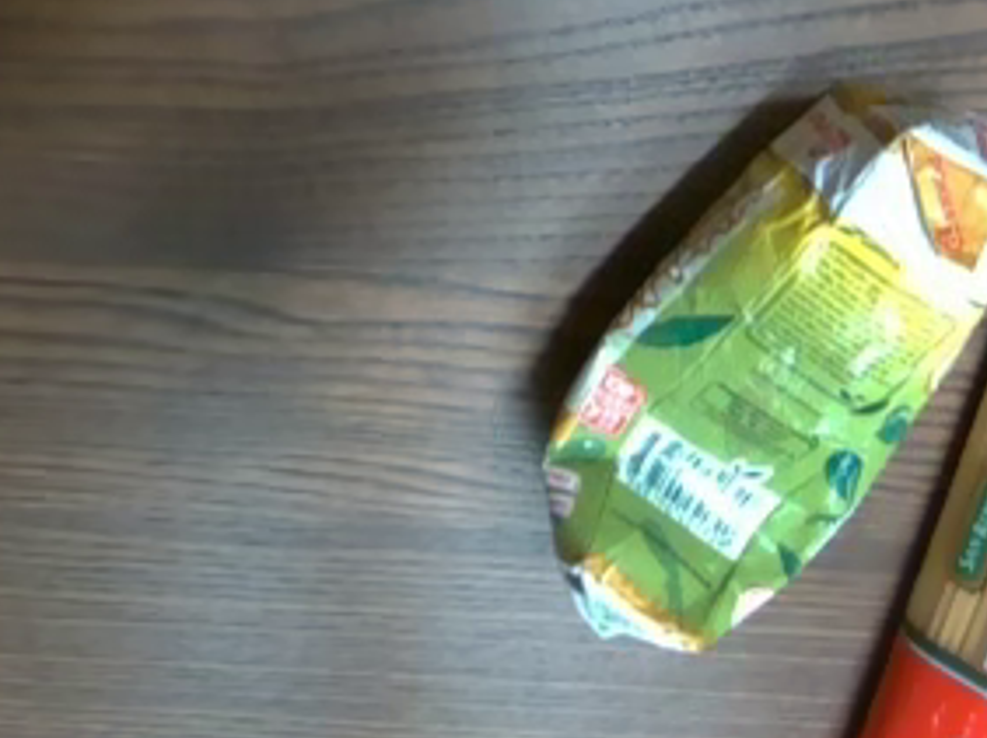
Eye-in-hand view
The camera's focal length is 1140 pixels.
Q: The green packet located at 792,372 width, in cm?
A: 6.6 cm
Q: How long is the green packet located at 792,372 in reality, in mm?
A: 138 mm
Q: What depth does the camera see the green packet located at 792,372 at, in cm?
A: 24.6 cm
